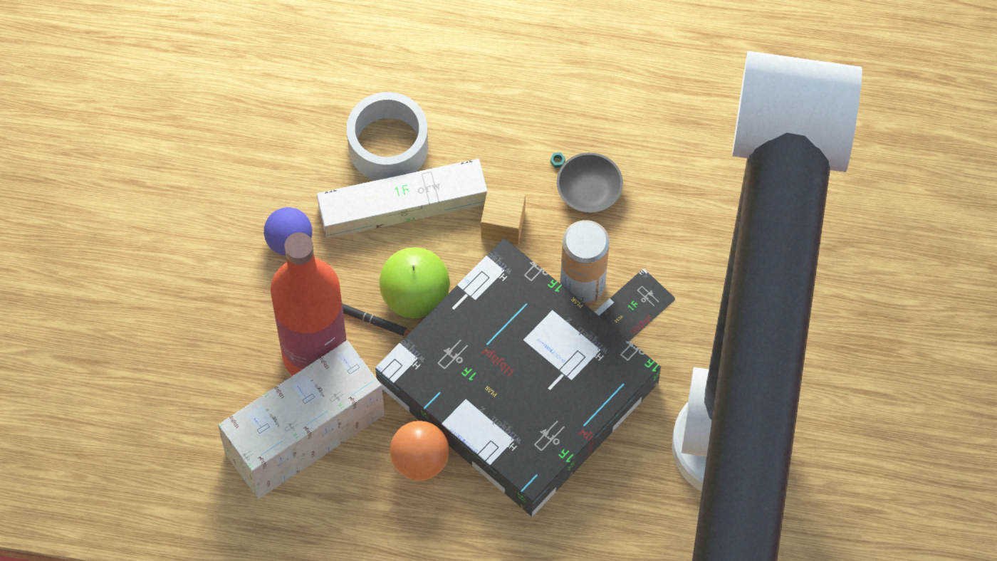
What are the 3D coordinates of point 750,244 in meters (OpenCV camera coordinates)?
(0.225, -0.032, 2.506)

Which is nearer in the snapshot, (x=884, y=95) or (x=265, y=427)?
(x=265, y=427)

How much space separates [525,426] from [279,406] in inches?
10.88

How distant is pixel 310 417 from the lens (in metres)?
3.124

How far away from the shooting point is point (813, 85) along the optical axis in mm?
2512

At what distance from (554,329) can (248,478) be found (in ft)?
1.264

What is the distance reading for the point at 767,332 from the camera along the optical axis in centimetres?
248.0

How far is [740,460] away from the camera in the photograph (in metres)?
2.460

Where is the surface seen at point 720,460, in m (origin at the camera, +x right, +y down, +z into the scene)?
(0.195, 0.158, 2.471)

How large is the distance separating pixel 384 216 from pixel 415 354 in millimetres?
191

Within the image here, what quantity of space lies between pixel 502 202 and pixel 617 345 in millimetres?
226

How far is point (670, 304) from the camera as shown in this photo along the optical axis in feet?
10.769

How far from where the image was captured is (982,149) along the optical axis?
336.4 cm

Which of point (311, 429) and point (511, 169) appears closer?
point (311, 429)

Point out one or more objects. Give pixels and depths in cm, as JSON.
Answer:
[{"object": "pen", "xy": [375, 320], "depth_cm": 326.2}, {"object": "can", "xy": [585, 260], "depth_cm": 316.0}]

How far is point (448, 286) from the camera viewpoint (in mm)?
3241

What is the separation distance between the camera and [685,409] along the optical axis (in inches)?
125.67
